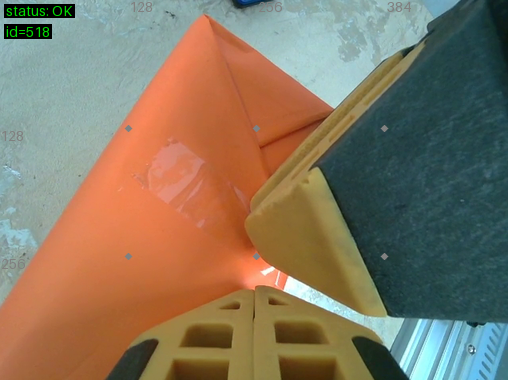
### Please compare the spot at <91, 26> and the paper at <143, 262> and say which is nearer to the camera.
the paper at <143, 262>

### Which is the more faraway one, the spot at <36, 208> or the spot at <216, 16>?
the spot at <216, 16>

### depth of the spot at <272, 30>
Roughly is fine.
32 cm

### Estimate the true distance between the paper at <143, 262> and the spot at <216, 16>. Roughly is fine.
28 cm

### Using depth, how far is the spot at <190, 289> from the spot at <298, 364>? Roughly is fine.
4 cm

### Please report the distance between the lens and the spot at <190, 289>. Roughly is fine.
9 cm

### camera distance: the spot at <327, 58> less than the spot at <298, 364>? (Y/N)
N

